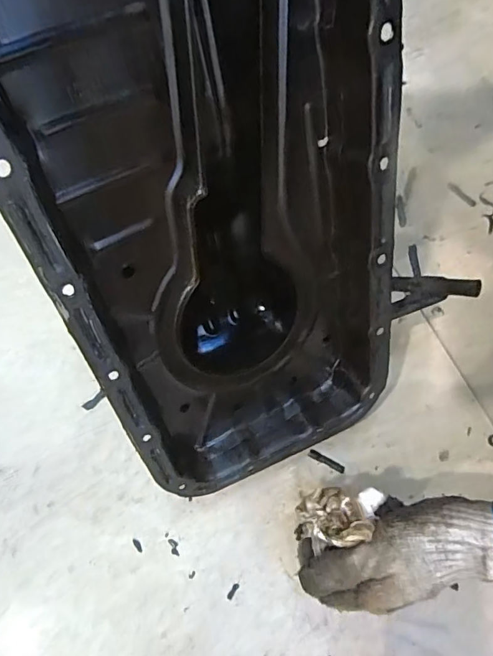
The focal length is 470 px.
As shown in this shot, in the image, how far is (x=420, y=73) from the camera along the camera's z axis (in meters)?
0.603

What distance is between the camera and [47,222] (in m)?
0.229

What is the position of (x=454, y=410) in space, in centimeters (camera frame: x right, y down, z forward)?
(19.9, 8.8, 44.4)

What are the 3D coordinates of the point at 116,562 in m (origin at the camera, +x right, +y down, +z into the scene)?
(-0.117, 0.216, 0.382)

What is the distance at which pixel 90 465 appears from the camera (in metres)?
0.413

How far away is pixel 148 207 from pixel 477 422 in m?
0.357

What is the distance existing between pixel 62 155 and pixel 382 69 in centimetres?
16.6

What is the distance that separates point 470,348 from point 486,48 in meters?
0.372

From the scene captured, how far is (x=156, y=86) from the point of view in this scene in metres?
0.259

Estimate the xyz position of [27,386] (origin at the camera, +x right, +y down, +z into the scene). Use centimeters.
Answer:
(-21.2, 6.5, 44.2)

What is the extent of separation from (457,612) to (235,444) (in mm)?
242

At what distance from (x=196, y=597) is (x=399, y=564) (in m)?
0.185

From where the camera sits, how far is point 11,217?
220mm

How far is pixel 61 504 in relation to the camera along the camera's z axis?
15.71 inches

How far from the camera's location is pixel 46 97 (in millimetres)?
237

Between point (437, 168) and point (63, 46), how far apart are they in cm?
42.9

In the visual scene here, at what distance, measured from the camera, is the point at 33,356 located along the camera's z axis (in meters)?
0.451

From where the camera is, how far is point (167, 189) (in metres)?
0.283
